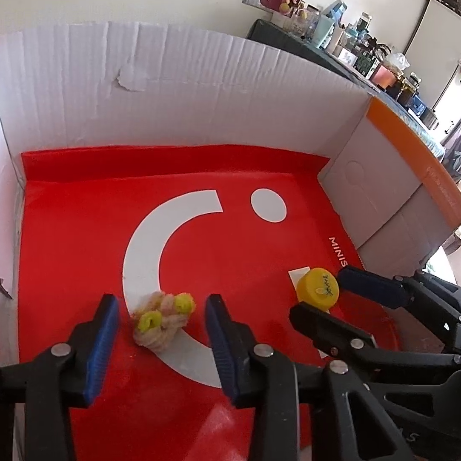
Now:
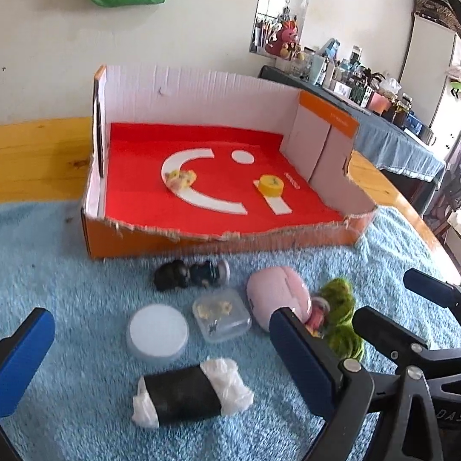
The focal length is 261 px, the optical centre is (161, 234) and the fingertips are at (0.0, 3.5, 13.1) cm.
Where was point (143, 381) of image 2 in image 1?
out of view
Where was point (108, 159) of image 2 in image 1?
[16, 239]
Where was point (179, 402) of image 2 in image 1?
out of view
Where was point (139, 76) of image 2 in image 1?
[70, 51]
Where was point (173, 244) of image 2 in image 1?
out of view
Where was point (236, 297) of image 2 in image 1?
out of view
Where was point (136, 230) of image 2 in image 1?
out of view
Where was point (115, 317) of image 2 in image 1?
out of view
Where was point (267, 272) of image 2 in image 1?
out of view
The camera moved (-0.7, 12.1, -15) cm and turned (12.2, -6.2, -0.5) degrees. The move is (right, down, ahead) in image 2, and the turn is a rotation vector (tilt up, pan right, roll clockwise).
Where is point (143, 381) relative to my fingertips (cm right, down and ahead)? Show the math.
Match in image 1: out of view, so can't triangulate
Depth by eye ≈ 12.5 cm
Right of the camera ≈ -1.0 cm
Down from the camera ≈ 8.0 cm
Offset = (right, down, depth) − fingertips = (-1.0, 8.0, 12.5) − (0.0, 3.5, 13.1) = (-1.0, 4.5, -0.6) cm
Between the fingers? no
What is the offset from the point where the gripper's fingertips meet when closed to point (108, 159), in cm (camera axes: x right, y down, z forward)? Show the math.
Match in image 1: (16, 239)
Lens distortion: noticeable, but triangulation still works here
With the camera's turn undone = (16, 239) rotated by (-12.2, 6.2, 0.5) degrees = (48, 293)
Parallax in y = 293 − 159 = 134 px
Pixels from centre = 293 − 234 = 59 px
Depth = (focal length × move down − pixels from centre × move ahead) / parallax = (261 × 12.1 − 59 × (-15)) / 134 = (3158.1 − (-885)) / 134 = 4043.1 / 134 = 30.2 cm
Right of the camera ≈ -6.4 cm
Down from the camera ≈ -9.0 cm
Offset = (right, down, depth) − fingertips = (-6.4, -9.0, 30.2) − (0.0, 3.5, 13.1) = (-6.4, -12.5, 17.1) cm
Between the fingers? no
